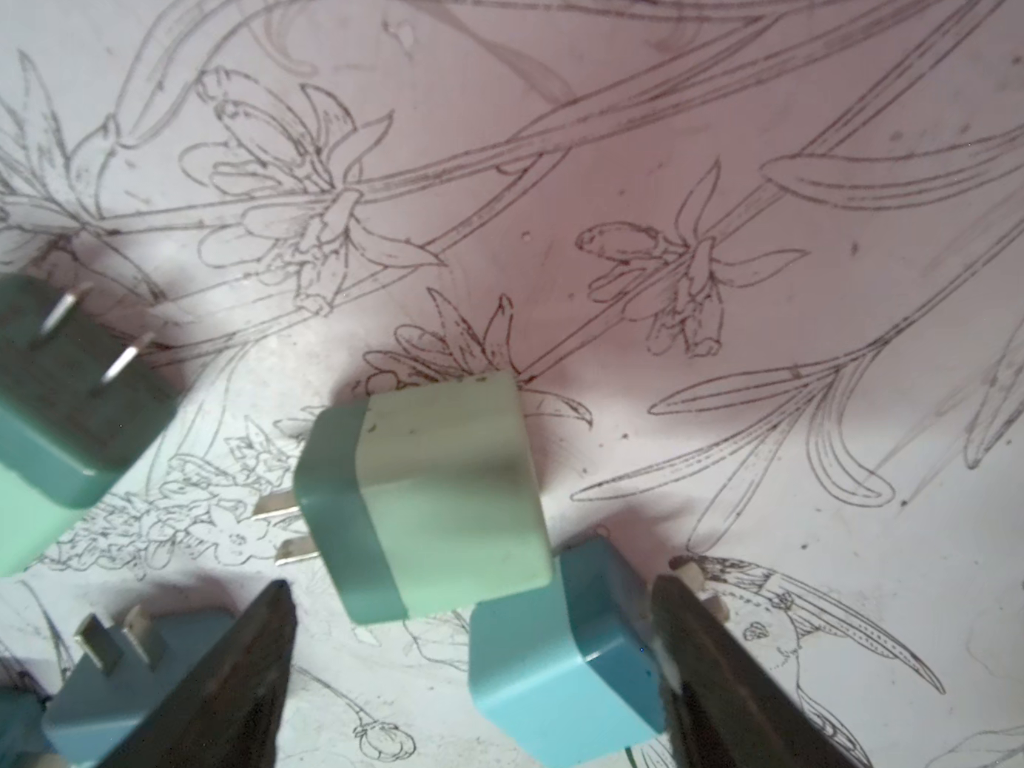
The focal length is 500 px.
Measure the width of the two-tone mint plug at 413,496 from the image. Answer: around 4.5 centimeters
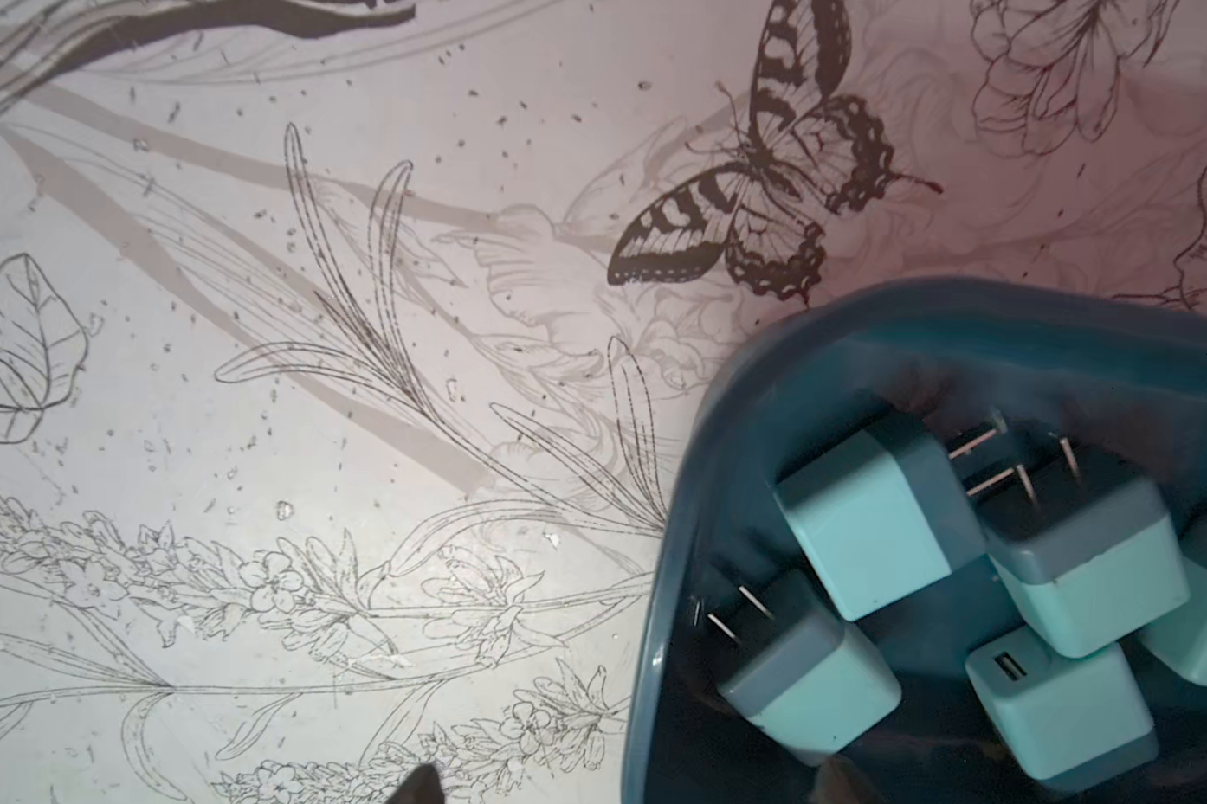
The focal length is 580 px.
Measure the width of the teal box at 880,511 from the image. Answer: around 4.4 centimeters
